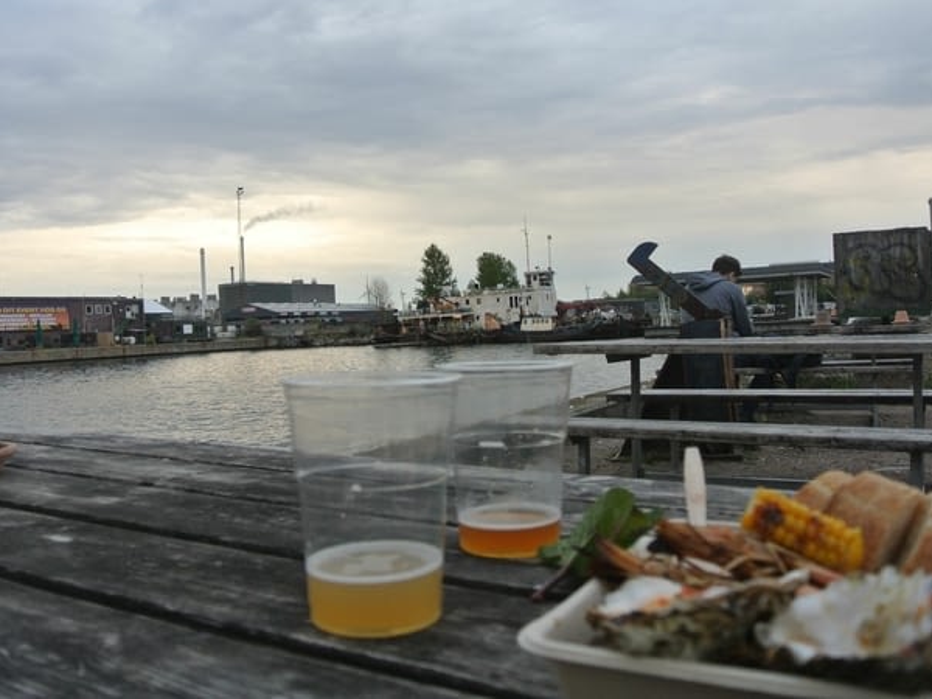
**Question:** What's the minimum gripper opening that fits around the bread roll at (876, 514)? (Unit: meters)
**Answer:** Approx. 0.056m

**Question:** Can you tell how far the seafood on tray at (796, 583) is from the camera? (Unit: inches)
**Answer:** Approx. 21.5in

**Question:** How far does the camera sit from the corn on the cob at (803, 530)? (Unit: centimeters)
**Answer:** Approx. 61.9cm

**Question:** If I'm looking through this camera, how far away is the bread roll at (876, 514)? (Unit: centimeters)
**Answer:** Approx. 61.1cm

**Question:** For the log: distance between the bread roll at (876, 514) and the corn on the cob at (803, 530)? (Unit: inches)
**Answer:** Approx. 1.7in

